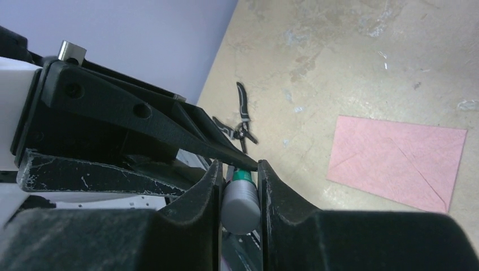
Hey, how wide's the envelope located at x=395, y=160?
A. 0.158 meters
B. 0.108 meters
B
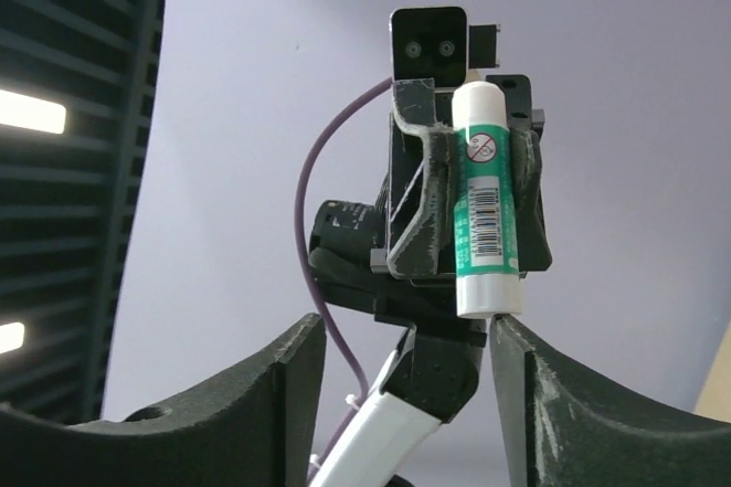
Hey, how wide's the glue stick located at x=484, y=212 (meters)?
0.016 meters
